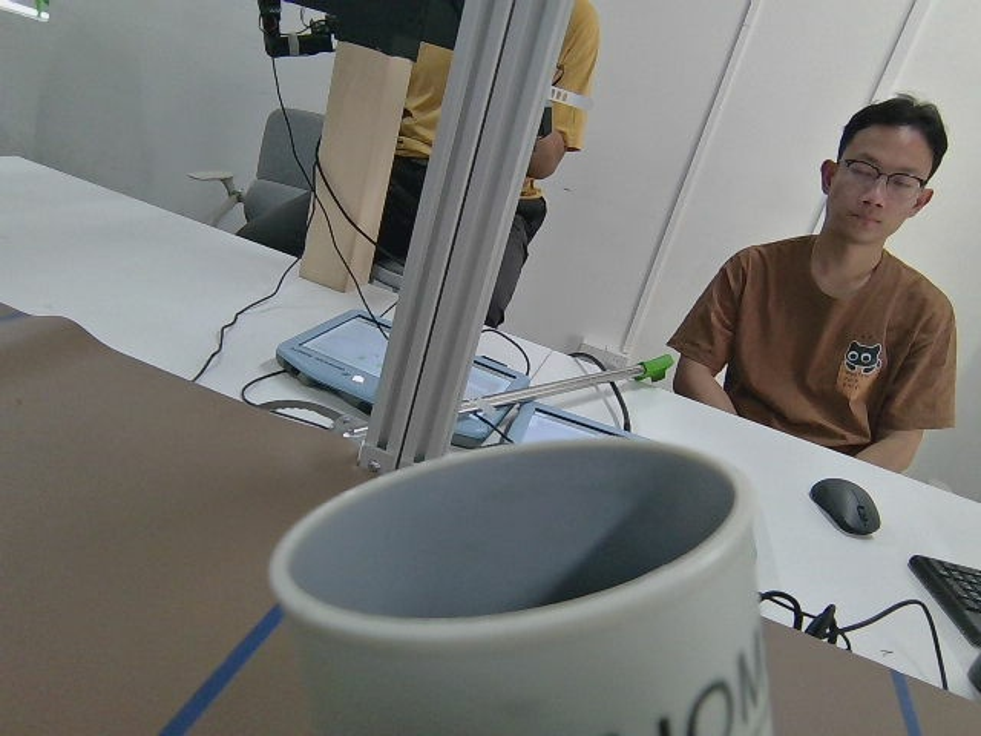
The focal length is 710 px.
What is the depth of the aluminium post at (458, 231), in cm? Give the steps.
True size ~ 6.4 cm
Edge pixels: (416, 220), (505, 243)
Size in the image = sqrt((505 - 416)**2 + (243 - 220)**2) = 92 px
Distance = focal length * true size / size in the image = 710 * 6.4 / 92 = 49.4 cm
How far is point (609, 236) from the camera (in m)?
2.383
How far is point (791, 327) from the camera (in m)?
1.446
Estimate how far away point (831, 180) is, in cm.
140.3
